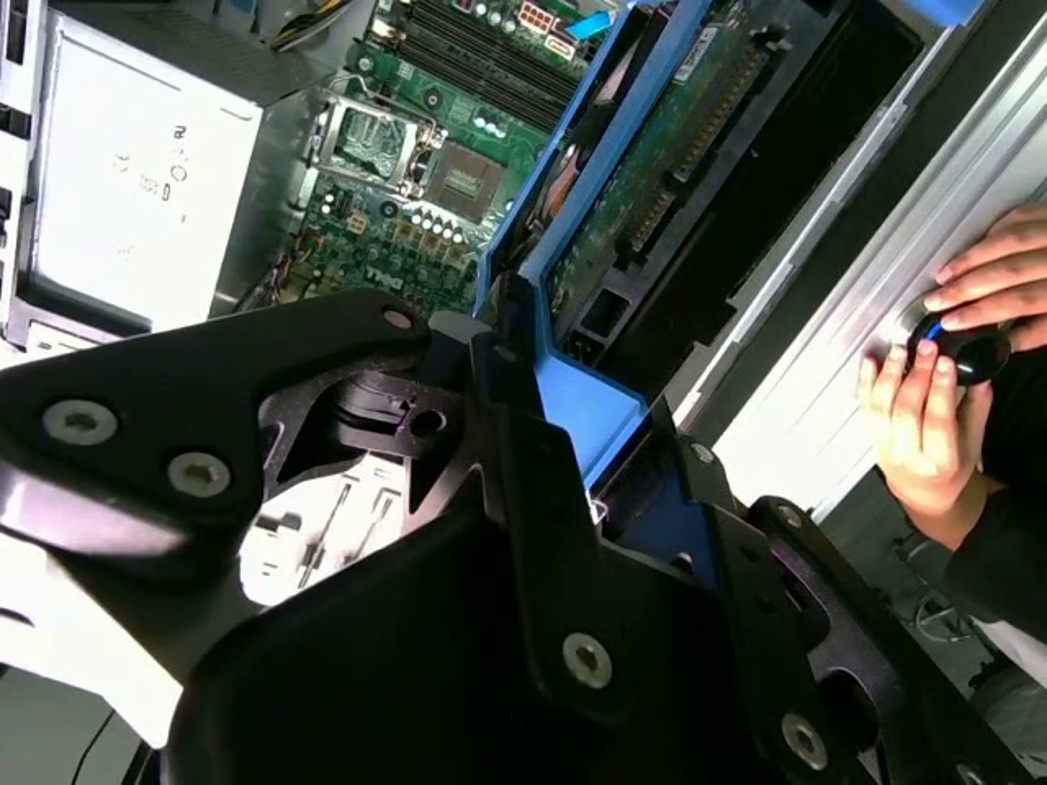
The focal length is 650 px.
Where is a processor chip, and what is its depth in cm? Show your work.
Position in the image: (467, 179)
Opposite edges: (450, 210), (477, 154)
Span in pixels = sqrt((477 - 450)**2 + (210 - 154)**2) = 62 px
Real span ~ 3.9 cm
Depth = focal length * real span / span in pixels = 650 * 3.9 / 62 = 40.9 cm
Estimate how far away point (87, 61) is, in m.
0.250
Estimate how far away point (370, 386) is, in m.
0.104
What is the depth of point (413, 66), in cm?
38.2
